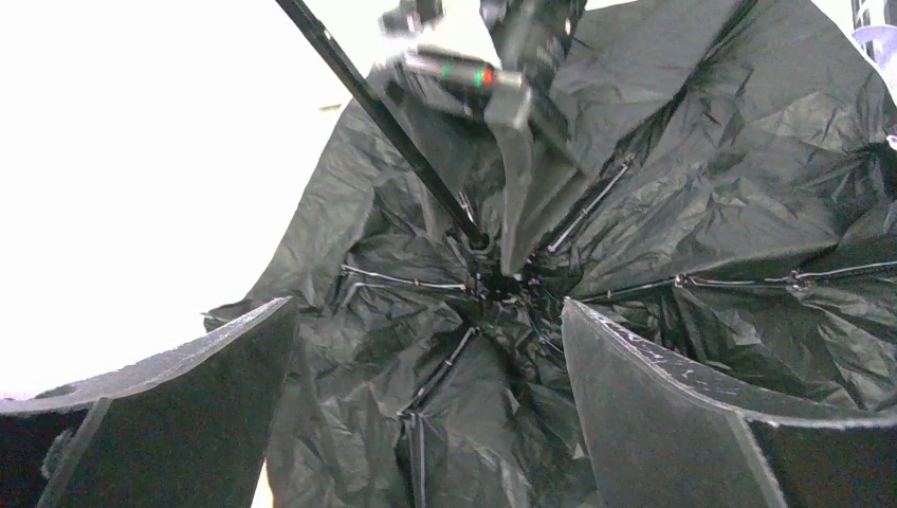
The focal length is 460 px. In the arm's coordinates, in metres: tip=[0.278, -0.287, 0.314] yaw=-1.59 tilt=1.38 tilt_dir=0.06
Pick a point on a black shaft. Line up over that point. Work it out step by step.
Black shaft: at (309, 25)
Where the gripper would land: (579, 423)
Offset right in the picture ≈ -0.040 m
Offset up in the picture ≈ 0.117 m
Picture right, in the arm's axes = (cos(yaw), sin(yaw)) = (cos(-1.59), sin(-1.59)) = (-0.019, -1.000)
Picture up, in the arm's axes = (-sin(yaw), cos(yaw)) = (1.000, -0.019)
Move = offset right · picture right + offset up · picture up = -0.040 · (-0.019, -1.000) + 0.117 · (1.000, -0.019) = (0.118, 0.038) m
Target = tip + move = (0.278, -0.287) + (0.118, 0.038) = (0.396, -0.249) m
Distance to move = √(0.118² + 0.038²) = 0.124 m
Lined up before moving (within 0.02 m)? 0.124 ≥ 0.02, so no
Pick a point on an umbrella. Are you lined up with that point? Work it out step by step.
Umbrella: at (720, 240)
Where the gripper would land: (579, 423)
Offset right in the picture ≈ 0.134 m
Offset up in the picture ≈ 0.125 m
Picture right, in the arm's axes = (cos(yaw), sin(yaw)) = (cos(-1.59), sin(-1.59)) = (-0.019, -1.000)
Picture up, in the arm's axes = (-sin(yaw), cos(yaw)) = (1.000, -0.019)
Move = offset right · picture right + offset up · picture up = 0.134 · (-0.019, -1.000) + 0.125 · (1.000, -0.019) = (0.122, -0.136) m
Target = tip + move = (0.278, -0.287) + (0.122, -0.136) = (0.400, -0.423) m
Distance to move = √(0.122² + (-0.136)²) = 0.183 m
Lined up (within 0.02 m)? 0.183 ≥ 0.02, so no
